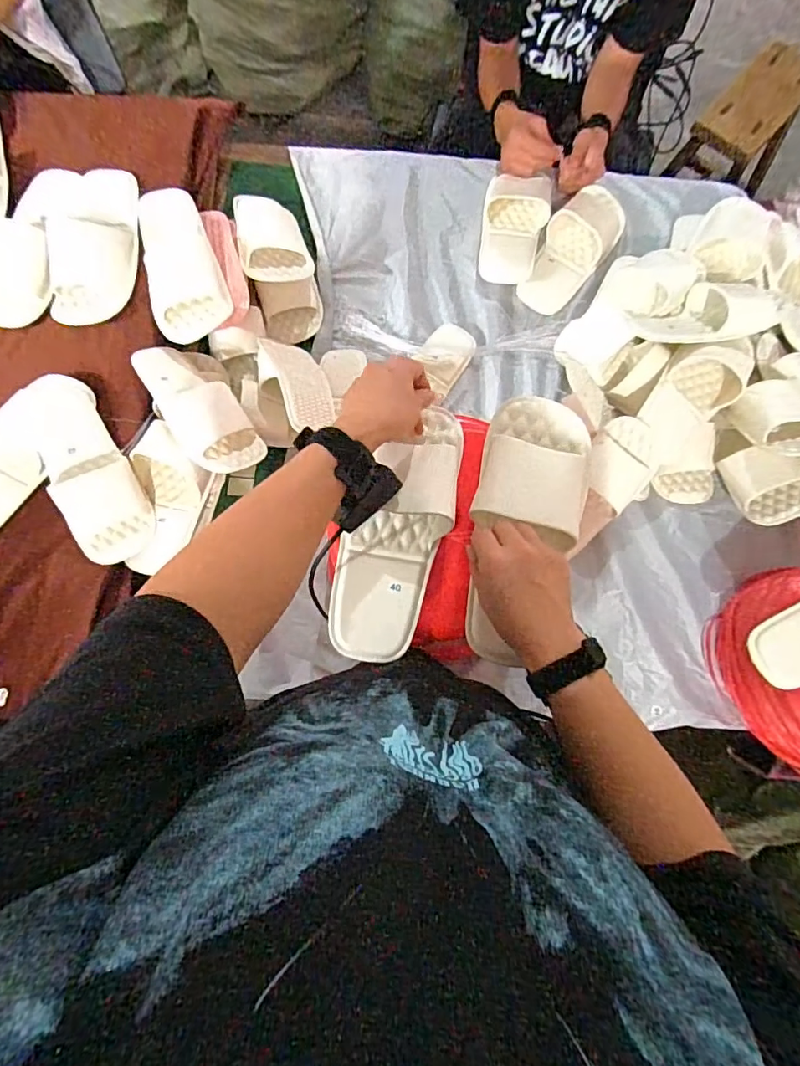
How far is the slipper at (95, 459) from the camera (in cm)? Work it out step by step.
Edges: (36, 380), (132, 558)
Actual span parallel to the image plane ≈ 27.3 cm
Span in pixels = sqrt((132 - 36)^2 + (558 - 380)^2) = 202 px
Focal length ≈ 520 px
Distance from the camera = focal length * actual span / span in pixels = 520 * 27.3 / 202 = 70.3 cm
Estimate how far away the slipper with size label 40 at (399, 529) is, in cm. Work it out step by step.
Edges: (442, 409), (351, 660)
Actual span parallel to the image plane ≈ 27.1 cm
Span in pixels = sqrt((442 - 351)^2 + (660 - 409)^2) = 267 px
Distance from the camera = focal length * actual span / span in pixels = 520 * 27.1 / 267 = 52.8 cm
